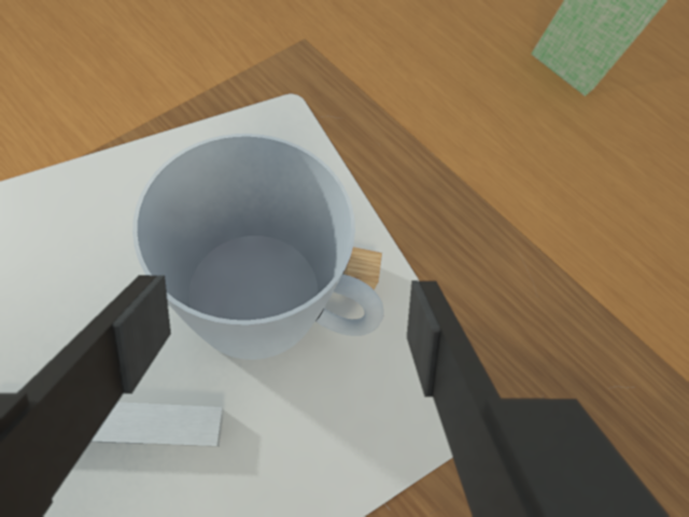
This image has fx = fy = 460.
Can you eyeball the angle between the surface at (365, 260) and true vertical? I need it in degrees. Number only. 90
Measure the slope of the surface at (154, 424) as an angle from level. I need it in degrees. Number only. 0
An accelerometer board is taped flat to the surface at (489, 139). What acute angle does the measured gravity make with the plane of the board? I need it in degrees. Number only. 90
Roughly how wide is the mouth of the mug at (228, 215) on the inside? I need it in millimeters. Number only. 96
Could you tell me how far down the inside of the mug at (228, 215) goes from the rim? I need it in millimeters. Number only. 94
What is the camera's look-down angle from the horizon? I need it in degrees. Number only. 64
